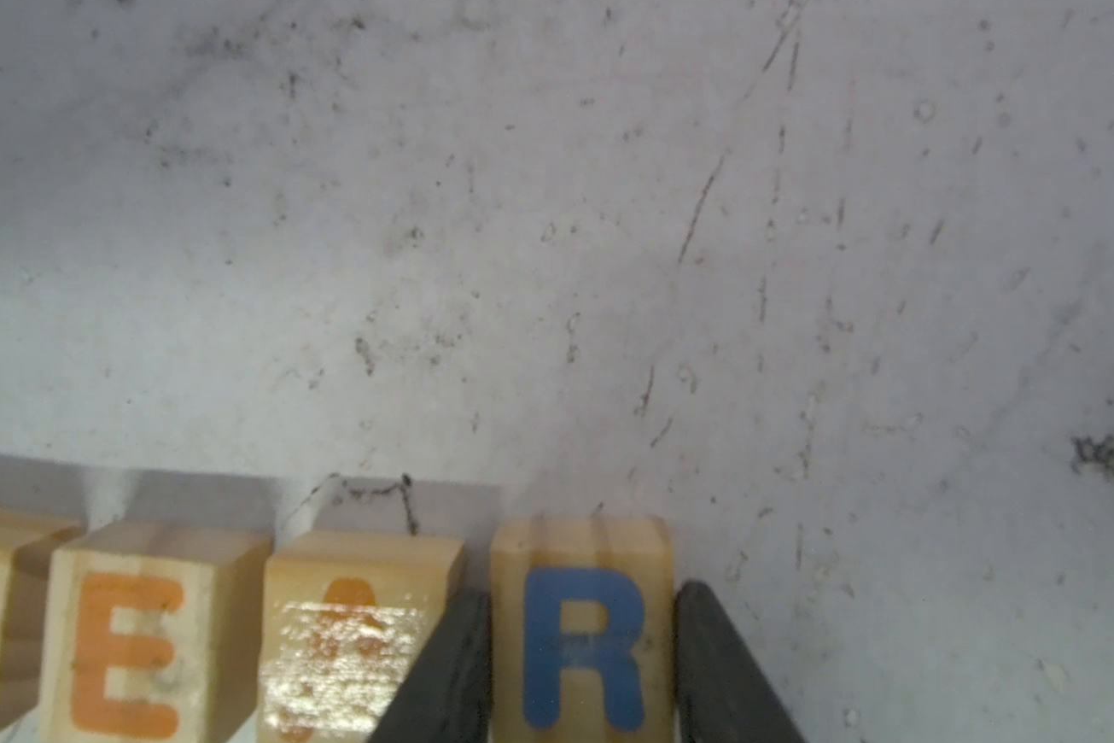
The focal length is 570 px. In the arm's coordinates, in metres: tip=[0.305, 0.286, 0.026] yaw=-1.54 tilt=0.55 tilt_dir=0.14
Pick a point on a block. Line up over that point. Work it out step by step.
Block: pixel (344, 642)
Where the gripper would land: (579, 619)
Error right in the picture: about -0.037 m
Error up in the picture: about -0.003 m
Picture right, in the arm's axes = (cos(yaw), sin(yaw)) = (cos(-1.54), sin(-1.54)) = (0.031, -1.000)
Picture up, in the arm's axes = (-sin(yaw), cos(yaw)) = (1.000, 0.031)
Move = error right * picture right + error up * picture up = -0.037 * (0.031, -1.000) + (-0.003) * (1.000, 0.031) = (-0.004, 0.037) m
Goal = tip + move = (0.305, 0.286) + (-0.004, 0.037) = (0.301, 0.323) m
Length of the move = sqrt((-0.004)^2 + 0.037^2) = 0.037 m
Lined up to begin with (within 0.02 m)? 0.037 >= 0.02, so no
